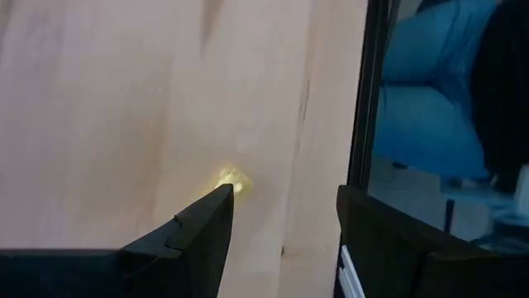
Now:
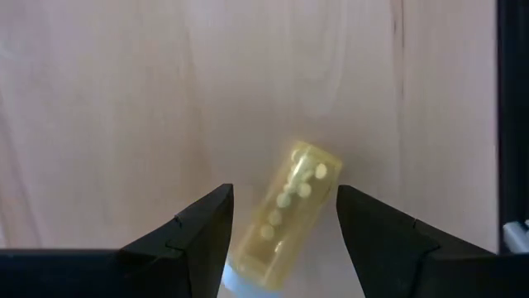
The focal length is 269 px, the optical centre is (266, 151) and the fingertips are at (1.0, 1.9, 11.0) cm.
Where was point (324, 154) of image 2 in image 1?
[243, 175]
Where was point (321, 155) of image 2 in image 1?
[241, 175]
